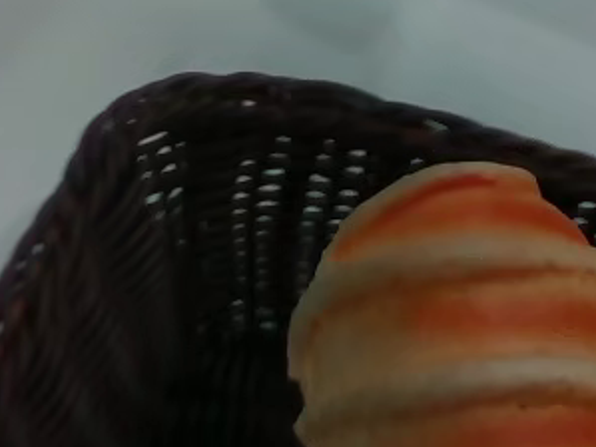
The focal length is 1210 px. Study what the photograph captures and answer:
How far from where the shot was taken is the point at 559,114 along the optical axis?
505mm

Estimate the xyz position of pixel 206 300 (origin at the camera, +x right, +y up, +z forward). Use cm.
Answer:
(-3.1, -2.6, 41.5)

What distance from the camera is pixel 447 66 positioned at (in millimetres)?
508

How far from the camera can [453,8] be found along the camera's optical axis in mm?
525

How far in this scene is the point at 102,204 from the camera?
1.119 feet

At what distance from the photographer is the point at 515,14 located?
0.528m

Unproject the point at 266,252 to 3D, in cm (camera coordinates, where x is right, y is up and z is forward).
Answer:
(-1.1, -1.0, 40.5)

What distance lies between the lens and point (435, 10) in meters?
0.523

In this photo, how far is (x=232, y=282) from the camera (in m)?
0.413

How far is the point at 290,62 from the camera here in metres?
0.500
